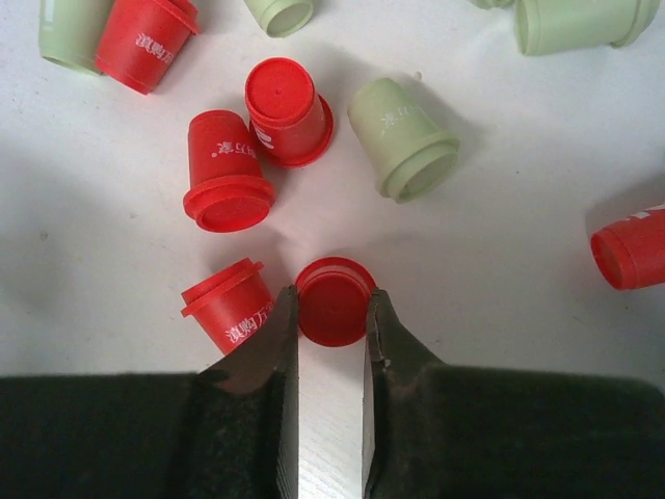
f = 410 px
Q: If you measured from the camera, how much farther would the spot at [540, 109] be than the spot at [205, 297]?
A: 2.7 cm
Q: Between the spot at [443, 115] and the spot at [540, 109], how far is it?
A: 4.1 cm
Q: How distant is the spot at [47, 269] from the spot at [556, 115]?
A: 24.0 cm
Q: From the camera's point of view, how much farther is the spot at [16, 86] than the spot at [648, 124]?
A: 2.9 cm
Q: Depth to the spot at [443, 115], please.
A: 17.8 cm
